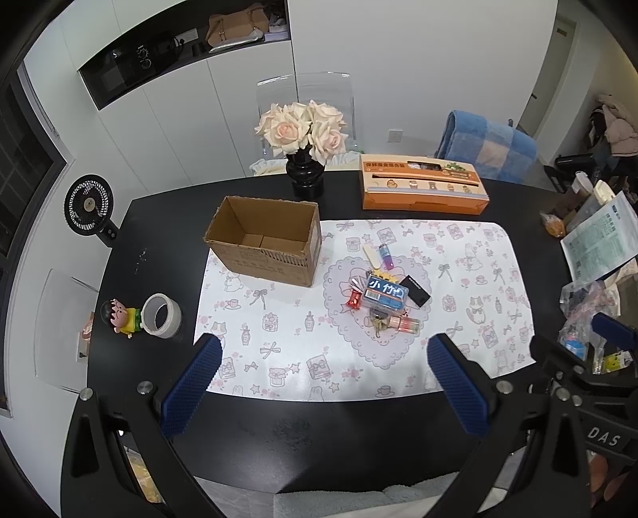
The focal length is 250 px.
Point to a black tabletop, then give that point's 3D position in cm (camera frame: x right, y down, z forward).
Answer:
[119, 247], at (-66.3, -5.2, 58.4)

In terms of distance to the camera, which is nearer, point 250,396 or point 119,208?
point 250,396

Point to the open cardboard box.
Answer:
(264, 243)

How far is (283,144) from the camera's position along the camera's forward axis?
43.4 cm

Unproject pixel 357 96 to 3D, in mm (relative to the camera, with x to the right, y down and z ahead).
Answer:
(172, -892, 1076)

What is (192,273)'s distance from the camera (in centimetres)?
53.0

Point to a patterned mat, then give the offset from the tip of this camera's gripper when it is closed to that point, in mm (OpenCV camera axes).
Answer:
(278, 339), offset (-89, 113, 326)

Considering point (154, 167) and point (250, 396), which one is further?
point (154, 167)

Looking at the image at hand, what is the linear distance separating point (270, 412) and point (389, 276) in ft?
1.189

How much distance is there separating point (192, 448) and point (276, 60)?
1.456m

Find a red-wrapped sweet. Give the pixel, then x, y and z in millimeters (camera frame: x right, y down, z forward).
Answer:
(353,299), at (56, 70, 475)

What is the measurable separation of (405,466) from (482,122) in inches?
40.63

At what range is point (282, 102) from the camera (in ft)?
3.500

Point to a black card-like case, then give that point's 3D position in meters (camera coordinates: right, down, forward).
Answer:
(416,289), at (0.189, 0.054, 0.481)

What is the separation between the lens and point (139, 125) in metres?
0.999

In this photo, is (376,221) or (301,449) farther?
(376,221)

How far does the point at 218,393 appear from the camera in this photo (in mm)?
407

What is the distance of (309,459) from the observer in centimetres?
34.8

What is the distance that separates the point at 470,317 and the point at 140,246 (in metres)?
0.889

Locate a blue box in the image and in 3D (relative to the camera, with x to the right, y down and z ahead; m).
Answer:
(383, 295), at (0.110, 0.059, 0.445)

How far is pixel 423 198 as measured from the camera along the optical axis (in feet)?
1.769

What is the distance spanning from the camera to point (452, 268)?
50.8 cm

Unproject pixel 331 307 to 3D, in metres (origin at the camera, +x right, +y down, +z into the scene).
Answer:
(0.014, 0.088, 0.482)
